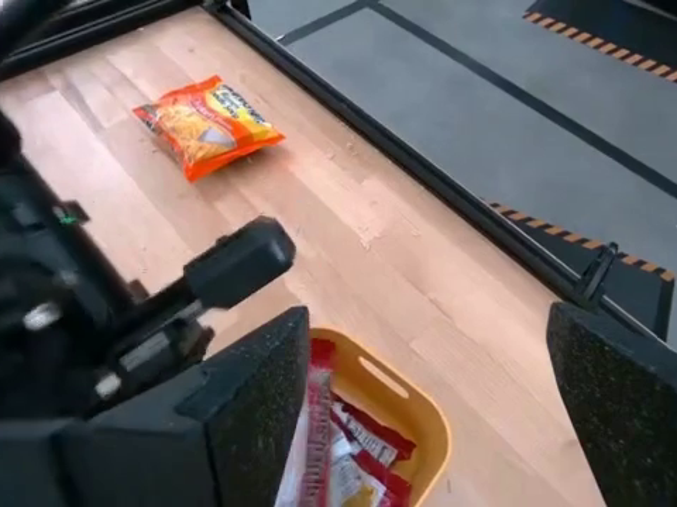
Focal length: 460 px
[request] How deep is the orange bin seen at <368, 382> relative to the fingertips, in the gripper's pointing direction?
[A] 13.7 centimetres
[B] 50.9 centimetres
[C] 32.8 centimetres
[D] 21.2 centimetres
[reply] D
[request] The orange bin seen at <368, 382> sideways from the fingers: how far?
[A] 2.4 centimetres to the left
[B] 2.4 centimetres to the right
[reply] A
